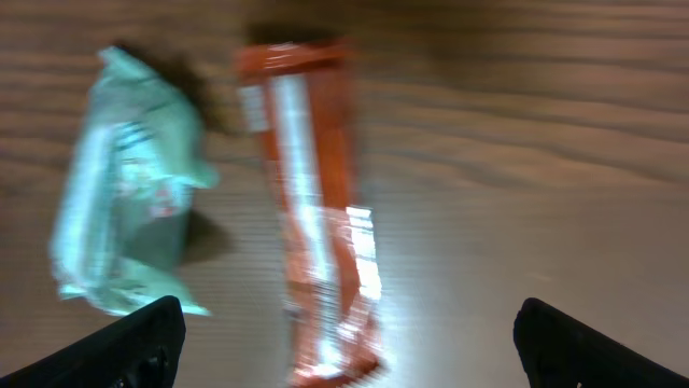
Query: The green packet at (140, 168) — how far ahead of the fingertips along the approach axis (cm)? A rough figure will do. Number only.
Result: 5
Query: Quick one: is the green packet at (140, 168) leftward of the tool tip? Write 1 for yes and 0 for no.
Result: 1
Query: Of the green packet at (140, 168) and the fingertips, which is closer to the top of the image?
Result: the green packet at (140, 168)
